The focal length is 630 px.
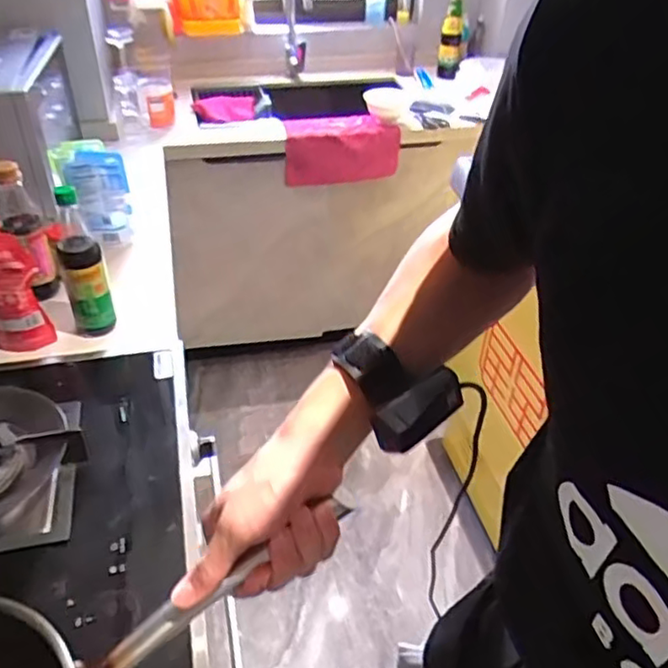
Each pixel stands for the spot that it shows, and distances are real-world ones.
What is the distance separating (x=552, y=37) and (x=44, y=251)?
104.9cm

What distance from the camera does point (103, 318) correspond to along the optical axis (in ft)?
3.448

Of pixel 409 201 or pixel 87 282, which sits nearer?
pixel 87 282

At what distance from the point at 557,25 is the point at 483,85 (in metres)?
1.886

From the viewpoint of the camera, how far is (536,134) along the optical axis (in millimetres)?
272

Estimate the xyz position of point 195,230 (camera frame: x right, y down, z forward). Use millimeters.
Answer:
(-384, -288, 1759)

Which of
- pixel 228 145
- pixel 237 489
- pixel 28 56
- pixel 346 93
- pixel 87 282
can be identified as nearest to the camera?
pixel 237 489

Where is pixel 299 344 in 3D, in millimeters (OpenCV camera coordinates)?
(-125, 37, 2291)

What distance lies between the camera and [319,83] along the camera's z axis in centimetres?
211.6

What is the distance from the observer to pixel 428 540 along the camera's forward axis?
68.67 inches

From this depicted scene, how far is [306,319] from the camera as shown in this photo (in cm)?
209.7

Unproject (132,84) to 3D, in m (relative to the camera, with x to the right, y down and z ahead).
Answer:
(-0.559, -0.692, 1.754)

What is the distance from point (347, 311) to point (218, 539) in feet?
5.655

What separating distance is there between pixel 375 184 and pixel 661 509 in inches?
66.76

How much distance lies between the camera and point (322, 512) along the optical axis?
434 millimetres

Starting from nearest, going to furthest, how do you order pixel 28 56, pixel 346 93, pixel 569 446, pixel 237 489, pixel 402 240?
pixel 569 446
pixel 237 489
pixel 28 56
pixel 402 240
pixel 346 93

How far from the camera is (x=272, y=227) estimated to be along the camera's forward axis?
183.8 cm

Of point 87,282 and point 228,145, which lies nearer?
point 87,282

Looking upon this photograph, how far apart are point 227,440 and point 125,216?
0.943m

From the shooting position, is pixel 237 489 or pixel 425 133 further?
pixel 425 133

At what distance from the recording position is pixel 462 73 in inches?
78.11

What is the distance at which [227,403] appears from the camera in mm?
2093

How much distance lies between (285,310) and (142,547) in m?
1.296
